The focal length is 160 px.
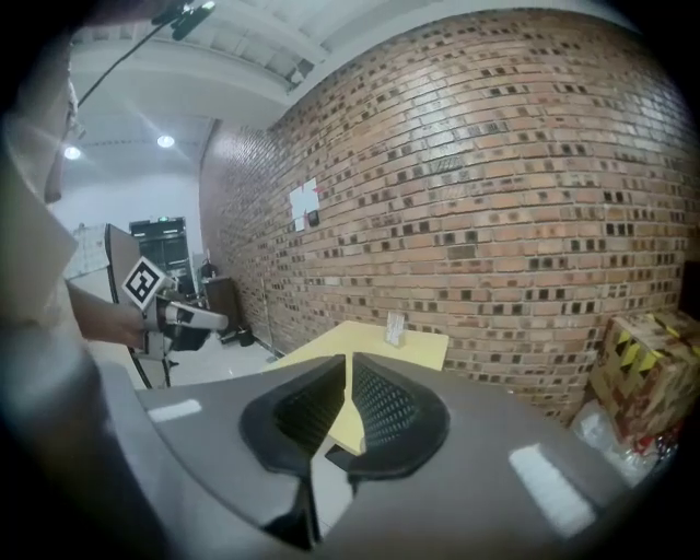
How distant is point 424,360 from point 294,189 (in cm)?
131.0

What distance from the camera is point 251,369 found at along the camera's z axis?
1677 mm

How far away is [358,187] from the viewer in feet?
2.687

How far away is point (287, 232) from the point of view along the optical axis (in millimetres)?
1261

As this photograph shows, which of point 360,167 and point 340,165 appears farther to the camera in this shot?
point 340,165

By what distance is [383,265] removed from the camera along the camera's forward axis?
0.826m

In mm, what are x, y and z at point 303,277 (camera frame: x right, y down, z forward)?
(-356, 24, 1236)

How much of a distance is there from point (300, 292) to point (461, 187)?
1241 millimetres

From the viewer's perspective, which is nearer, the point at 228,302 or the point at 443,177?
the point at 443,177

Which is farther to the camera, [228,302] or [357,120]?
[228,302]

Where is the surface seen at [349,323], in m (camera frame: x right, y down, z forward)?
(-0.003, 0.306, 1.002)

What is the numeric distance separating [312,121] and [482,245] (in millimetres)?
1291

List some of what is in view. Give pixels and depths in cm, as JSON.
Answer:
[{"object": "card holder", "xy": [396, 326], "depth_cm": 69.3}]

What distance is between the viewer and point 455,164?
1.750ft

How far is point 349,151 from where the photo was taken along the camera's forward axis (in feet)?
2.617

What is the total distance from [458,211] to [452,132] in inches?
13.73

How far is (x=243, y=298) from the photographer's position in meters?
2.285

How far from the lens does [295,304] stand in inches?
54.19
